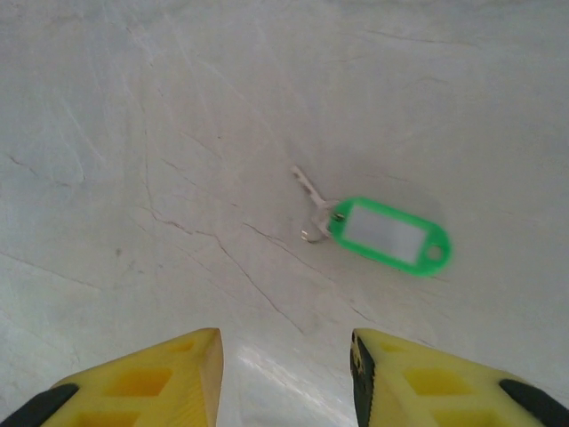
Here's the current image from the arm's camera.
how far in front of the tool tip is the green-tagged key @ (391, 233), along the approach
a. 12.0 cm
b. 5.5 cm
b. 5.5 cm
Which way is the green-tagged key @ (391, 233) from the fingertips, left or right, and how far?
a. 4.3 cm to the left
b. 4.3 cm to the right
b. 4.3 cm to the right
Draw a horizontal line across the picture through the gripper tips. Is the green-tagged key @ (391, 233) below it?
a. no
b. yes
a. no
